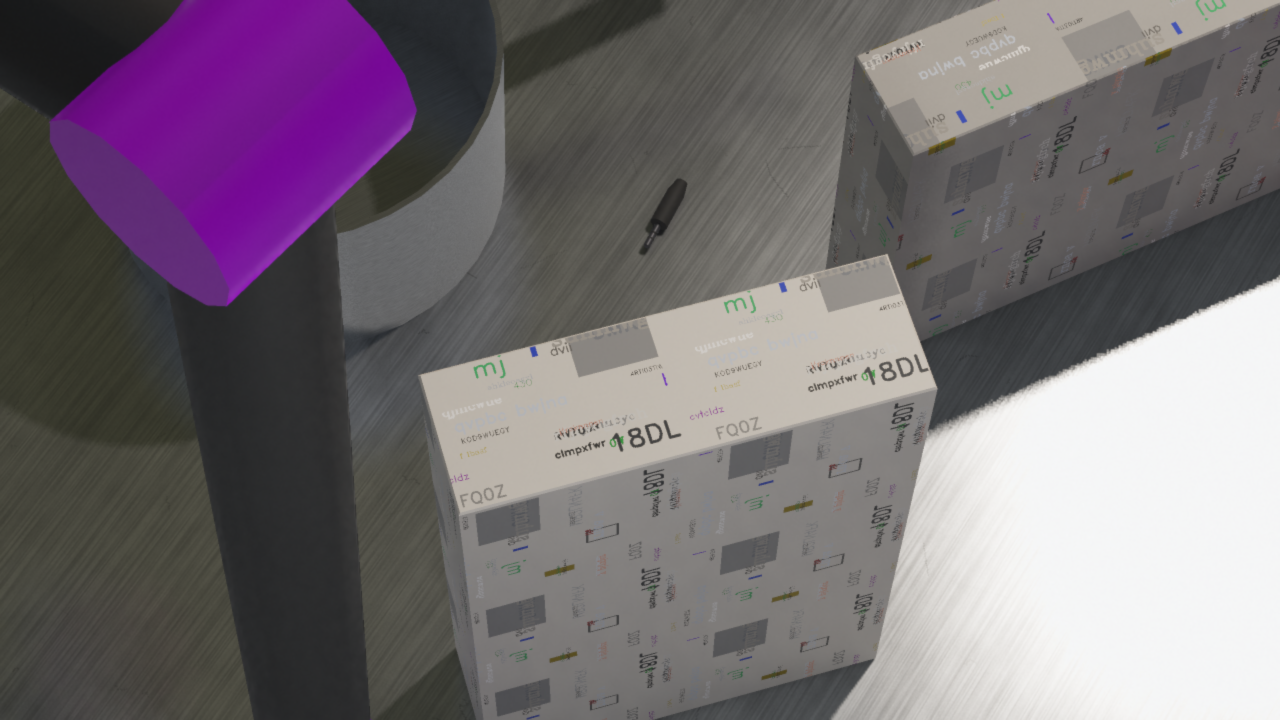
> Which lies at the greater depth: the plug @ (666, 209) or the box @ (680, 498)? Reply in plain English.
Depth comparison of the plug @ (666, 209) and the box @ (680, 498): the farther is the plug.
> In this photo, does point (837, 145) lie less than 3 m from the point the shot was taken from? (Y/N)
Y.
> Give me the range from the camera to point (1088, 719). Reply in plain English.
From the lens, point (1088, 719) is about 1.35 m away.
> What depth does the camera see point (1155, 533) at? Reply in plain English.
Point (1155, 533) sits 1.39 m from the camera.
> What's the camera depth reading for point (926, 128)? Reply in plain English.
Point (926, 128) appears at a camera distance of 1.25 m.
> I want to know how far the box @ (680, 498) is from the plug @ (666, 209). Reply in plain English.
Measured point to point, the box @ (680, 498) and the plug @ (666, 209) are 0.35 m apart.
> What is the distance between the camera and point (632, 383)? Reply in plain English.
The camera is separated from point (632, 383) by 1.10 m.
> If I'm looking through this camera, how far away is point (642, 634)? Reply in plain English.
From the viewpoint of this photo, point (642, 634) is 1.24 m away.
